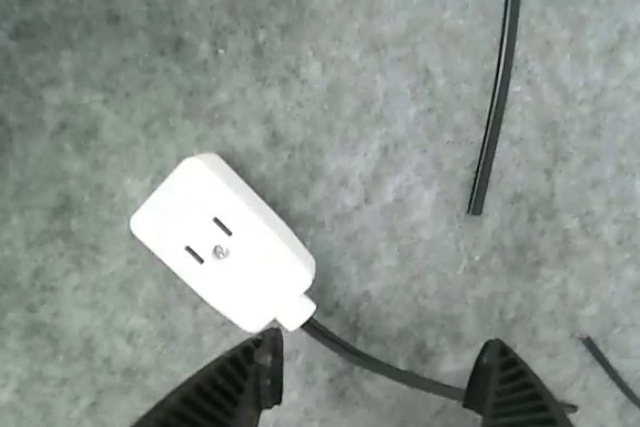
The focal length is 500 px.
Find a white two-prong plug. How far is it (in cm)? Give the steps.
Location: (203, 222)
Edges: (163, 182), (303, 322)
Size in pixels = sqrt((303 - 163)^2 + (322 - 182)^2) = 198 px
Actual size ≈ 5.8 cm
Depth = focal length * actual size / size in pixels = 500 * 5.8 / 198 = 14.6 cm
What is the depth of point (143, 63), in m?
0.15
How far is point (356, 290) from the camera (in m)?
0.18
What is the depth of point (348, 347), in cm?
17.6
